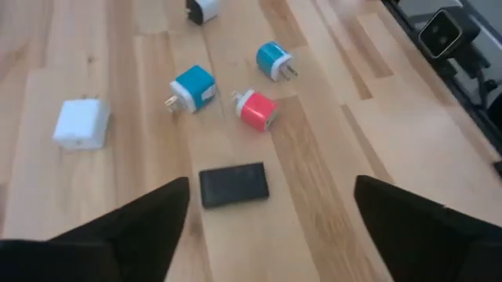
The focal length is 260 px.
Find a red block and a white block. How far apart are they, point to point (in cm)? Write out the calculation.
Red block: pixel (257, 110), depth ≈ 25.7 cm
White block: pixel (81, 124), depth ≈ 24.8 cm
Gap in the image plane ≈ 17.4 cm
Depth gap = 25.7 - 24.8 = 0.9 cm
Distance = sqrt(gap in the image plane^2 + depth gap^2) = sqrt(17.4^2 + 0.9^2) = 17.4 cm
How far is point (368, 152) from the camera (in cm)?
27.1
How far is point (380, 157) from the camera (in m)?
0.27
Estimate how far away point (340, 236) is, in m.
0.23
